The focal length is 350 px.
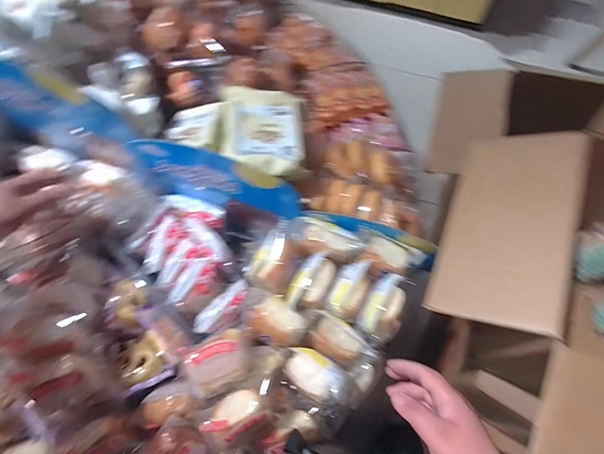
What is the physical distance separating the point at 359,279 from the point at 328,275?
0.169 ft

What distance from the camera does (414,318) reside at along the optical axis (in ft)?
4.639

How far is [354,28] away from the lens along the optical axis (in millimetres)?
2240

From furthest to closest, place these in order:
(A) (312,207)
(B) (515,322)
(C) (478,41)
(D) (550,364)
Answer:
(C) (478,41) → (A) (312,207) → (B) (515,322) → (D) (550,364)

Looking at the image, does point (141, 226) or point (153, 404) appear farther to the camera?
point (141, 226)

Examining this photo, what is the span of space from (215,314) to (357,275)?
0.243m

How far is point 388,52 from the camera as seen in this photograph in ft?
7.531

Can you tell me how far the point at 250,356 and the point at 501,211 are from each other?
1.426 ft

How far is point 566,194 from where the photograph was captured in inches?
17.92

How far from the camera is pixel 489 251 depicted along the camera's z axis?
47.7 cm

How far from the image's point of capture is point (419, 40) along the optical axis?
7.281ft

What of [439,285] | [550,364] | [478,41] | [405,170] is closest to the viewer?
[550,364]

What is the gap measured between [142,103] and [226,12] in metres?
0.292

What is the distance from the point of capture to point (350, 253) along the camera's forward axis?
59.5 cm

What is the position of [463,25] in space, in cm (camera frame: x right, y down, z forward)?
(95.1, -116.8, 208.4)

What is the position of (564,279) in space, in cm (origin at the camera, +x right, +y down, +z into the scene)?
(32.4, 6.5, 40.6)

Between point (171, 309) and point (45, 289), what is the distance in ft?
0.555

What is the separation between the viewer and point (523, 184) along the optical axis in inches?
19.34

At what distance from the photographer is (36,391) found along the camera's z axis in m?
0.456

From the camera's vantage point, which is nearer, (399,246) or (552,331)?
(552,331)

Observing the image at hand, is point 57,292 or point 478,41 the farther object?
point 478,41

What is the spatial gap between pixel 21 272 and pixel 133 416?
272 mm

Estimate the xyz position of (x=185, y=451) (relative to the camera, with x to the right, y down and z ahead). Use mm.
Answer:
(-159, 311, 471)
